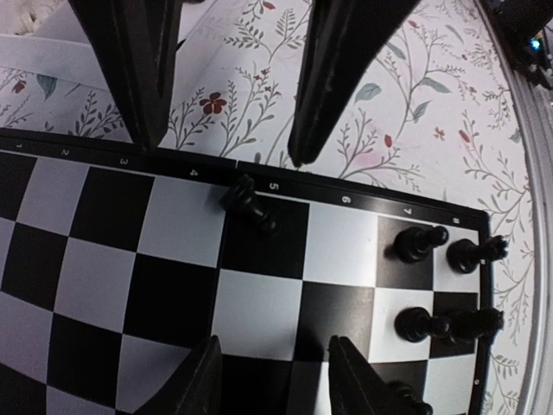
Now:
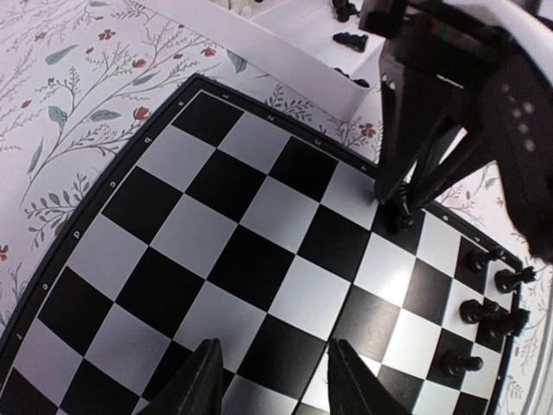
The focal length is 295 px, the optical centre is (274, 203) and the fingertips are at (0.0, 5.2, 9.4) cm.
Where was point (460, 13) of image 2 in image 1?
out of view
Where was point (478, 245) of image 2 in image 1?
[410, 219]
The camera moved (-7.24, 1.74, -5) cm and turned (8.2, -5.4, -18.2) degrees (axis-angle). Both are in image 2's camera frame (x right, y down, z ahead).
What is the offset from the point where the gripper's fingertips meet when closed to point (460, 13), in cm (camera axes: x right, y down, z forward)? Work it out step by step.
In image 1: out of view, so can't triangulate
Estimated depth ~ 7.8 cm
Right of the camera ~ 6.9 cm
Down from the camera ~ -7.0 cm
Offset = (right, down, depth) - fingertips = (6.9, -7.0, 7.8) - (0.0, 5.2, 9.4) = (6.9, -12.2, -1.6) cm
Would the fingertips close on that exact spot? no
